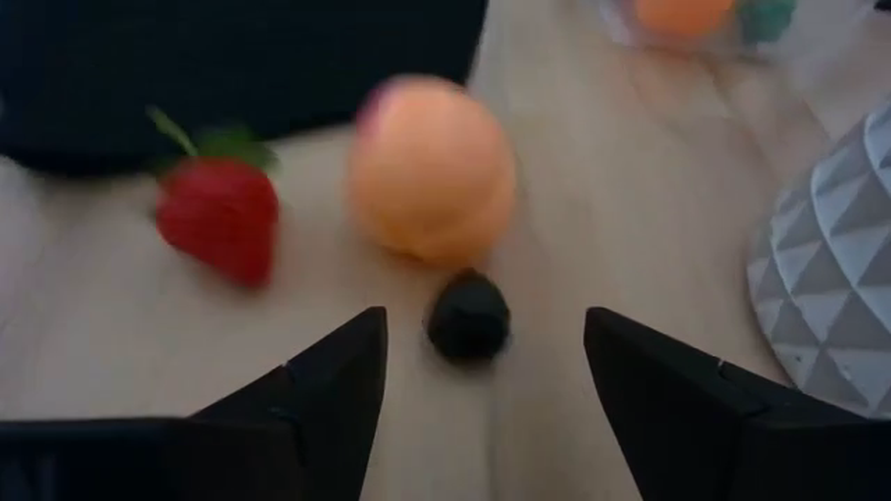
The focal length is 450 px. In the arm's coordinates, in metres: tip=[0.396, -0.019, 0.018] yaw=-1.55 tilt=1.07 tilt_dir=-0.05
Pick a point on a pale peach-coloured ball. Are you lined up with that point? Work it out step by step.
Pale peach-coloured ball: pixel (432, 171)
Where the gripper would land if it went straight down: (482, 351)
Gap right in the image ≈ -0.017 m
Gap up in the image ≈ 0.034 m
Image right, in the arm's axes = (cos(yaw), sin(yaw)) = (cos(-1.55), sin(-1.55)) = (0.021, -1.000)
Image up, in the arm's axes = (-sin(yaw), cos(yaw)) = (1.000, 0.021)
Move = gap right * image right + gap up * image up = -0.017 * (0.021, -1.000) + 0.034 * (1.000, 0.021) = (0.034, 0.018) m
Goal = tip + move = (0.396, -0.019) + (0.034, 0.018) = (0.430, -0.001) m
Distance to move = sqrt(0.034^2 + 0.018^2) = 0.038 m
Lined up (within 0.02 m)? 0.038 >= 0.02, so no
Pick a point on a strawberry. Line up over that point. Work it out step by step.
Strawberry: pixel (217, 206)
Where the gripper would land if it went straight down: (482, 351)
Gap right in the image ≈ -0.071 m
Gap up in the image ≈ 0.029 m
Image right, in the arm's axes = (cos(yaw), sin(yaw)) = (cos(-1.55), sin(-1.55)) = (0.021, -1.000)
Image up, in the arm's axes = (-sin(yaw), cos(yaw)) = (1.000, 0.021)
Move = gap right * image right + gap up * image up = -0.071 * (0.021, -1.000) + 0.029 * (1.000, 0.021) = (0.028, 0.072) m
Goal = tip + move = (0.396, -0.019) + (0.028, 0.072) = (0.424, 0.053) m
Distance to move = sqrt(0.028^2 + 0.072^2) = 0.077 m
Lined up already (within 0.02 m)? 0.077 >= 0.02, so no
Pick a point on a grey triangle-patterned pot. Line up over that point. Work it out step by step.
Grey triangle-patterned pot: pixel (822, 249)
Where the gripper would land if it went straight down: (482, 351)
Gap right in the image ≈ 0.092 m
Gap up in the image ≈ 0.024 m
Image right, in the arm's axes = (cos(yaw), sin(yaw)) = (cos(-1.55), sin(-1.55)) = (0.021, -1.000)
Image up, in the arm's axes = (-sin(yaw), cos(yaw)) = (1.000, 0.021)
Move = gap right * image right + gap up * image up = 0.092 * (0.021, -1.000) + 0.024 * (1.000, 0.021) = (0.026, -0.091) m
Goal = tip + move = (0.396, -0.019) + (0.026, -0.091) = (0.422, -0.110) m
Distance to move = sqrt(0.026^2 + (-0.091)^2) = 0.095 m
Lined up already (within 0.02 m)? 0.095 >= 0.02, so no
